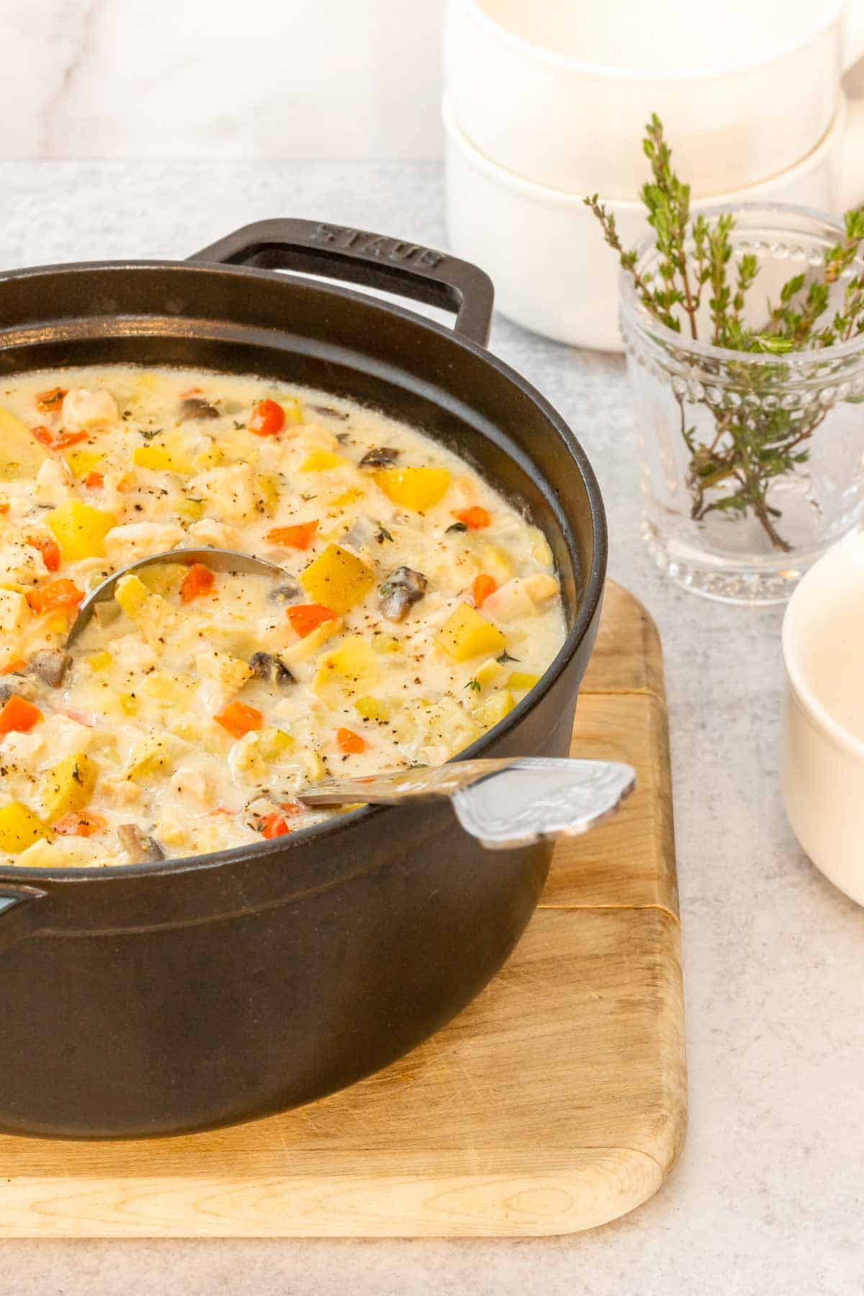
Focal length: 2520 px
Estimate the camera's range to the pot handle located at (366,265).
Looks like 37.8 inches.
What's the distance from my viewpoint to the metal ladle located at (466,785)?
The depth is 27.8 inches.
